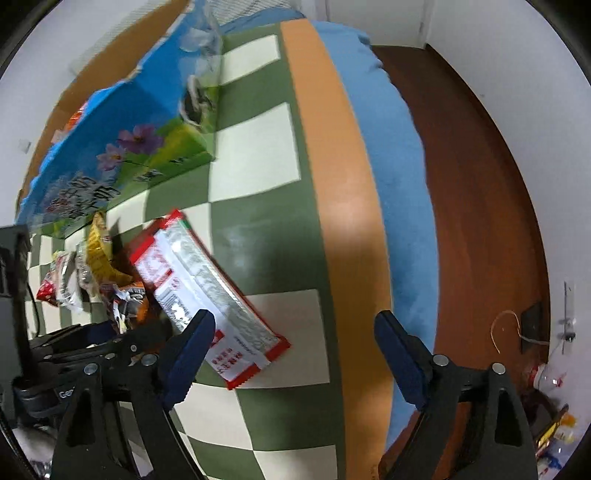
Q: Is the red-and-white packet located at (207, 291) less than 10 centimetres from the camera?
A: No
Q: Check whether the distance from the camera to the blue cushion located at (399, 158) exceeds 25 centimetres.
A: No
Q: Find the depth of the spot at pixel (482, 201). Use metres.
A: 0.824 metres
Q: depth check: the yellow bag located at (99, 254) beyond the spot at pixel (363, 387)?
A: Yes
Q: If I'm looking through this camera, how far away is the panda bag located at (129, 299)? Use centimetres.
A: 14.3 centimetres
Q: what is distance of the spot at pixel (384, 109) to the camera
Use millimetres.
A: 144 millimetres
